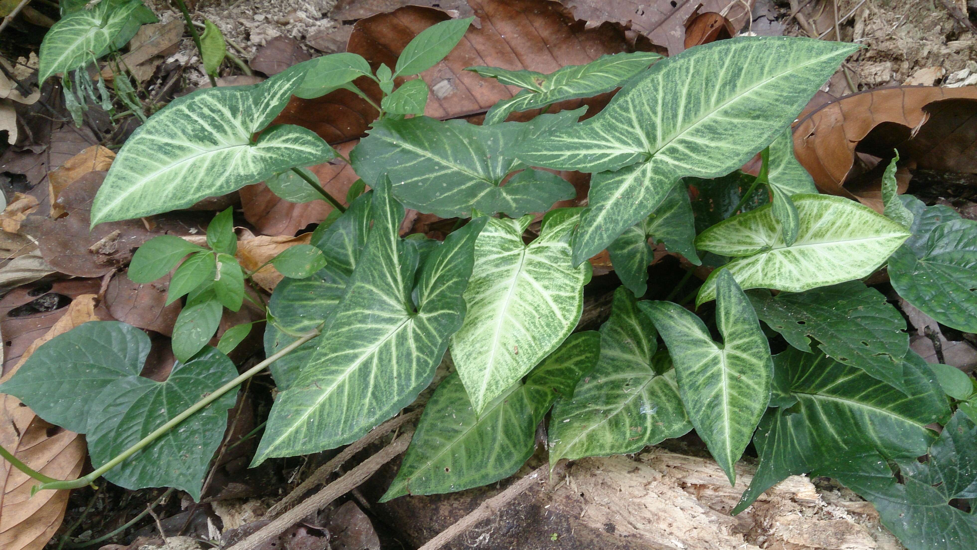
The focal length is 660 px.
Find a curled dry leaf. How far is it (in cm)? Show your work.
Pixel: (76, 171)
Opposite edges: (48, 199), (106, 148)
Apparent span = sqrt((106 - 48)^2 + (199 - 148)^2) = 77 px
Actual span: about 4.8 cm
Distance = focal length * actual span / apparent span = 660 * 4.8 / 77 = 41.1 cm
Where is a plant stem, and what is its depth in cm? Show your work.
Pixel: (169, 424)
Opposite edges: (34, 491), (316, 336)
Apparent span = sqrt((316 - 34)^2 + (491 - 336)^2) = 322 px
Actual span: about 14.9 cm
Distance = focal length * actual span / apparent span = 660 * 14.9 / 322 = 30.5 cm
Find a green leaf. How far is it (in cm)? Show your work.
Pixel: (682, 124)
Opposite edges: (527, 162), (855, 45)
Apparent span = sqrt((855 - 527)^2 + (162 - 45)^2) = 348 px
Actual span: about 13.9 cm
Distance = focal length * actual span / apparent span = 660 * 13.9 / 348 = 26.4 cm
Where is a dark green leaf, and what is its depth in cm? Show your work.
Pixel: (842, 422)
Opposite edges: (756, 445), (940, 394)
Apparent span = sqrt((940 - 756)^2 + (445 - 394)^2) = 191 px
Actual span: about 8.8 cm
Distance = focal length * actual span / apparent span = 660 * 8.8 / 191 = 30.4 cm
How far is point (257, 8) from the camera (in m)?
0.470
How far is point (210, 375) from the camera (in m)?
0.321
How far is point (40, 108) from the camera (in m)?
0.454
